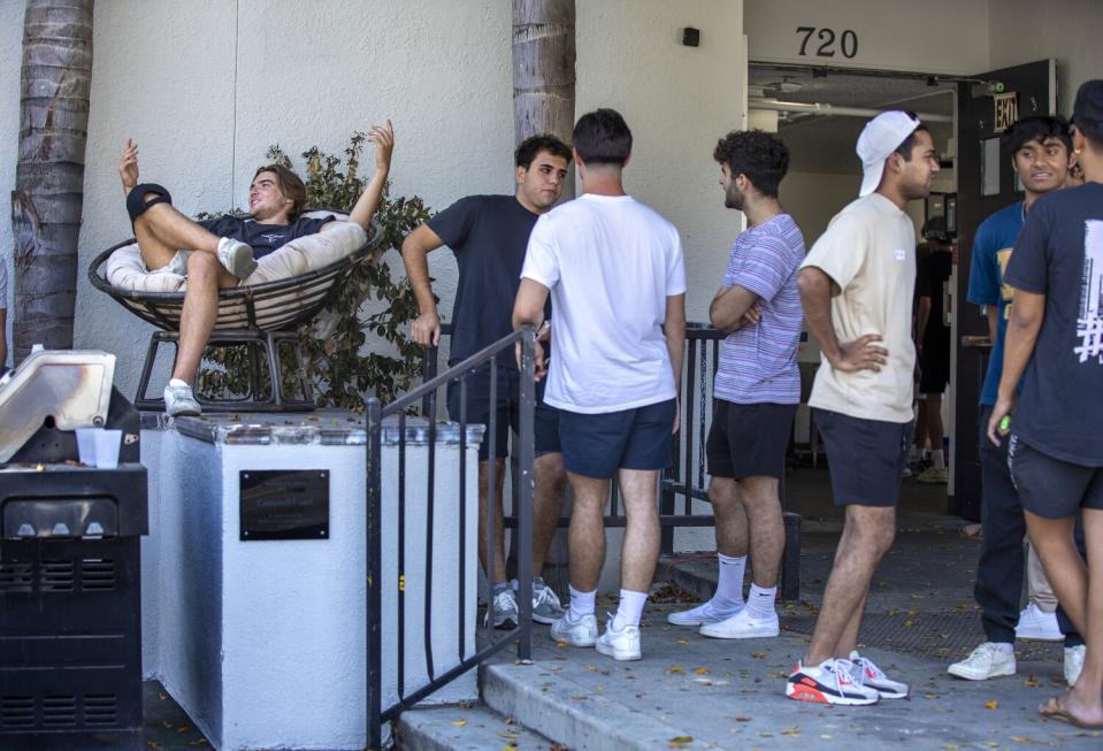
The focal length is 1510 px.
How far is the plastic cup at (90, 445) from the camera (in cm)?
460.2
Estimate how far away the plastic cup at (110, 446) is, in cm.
459.0
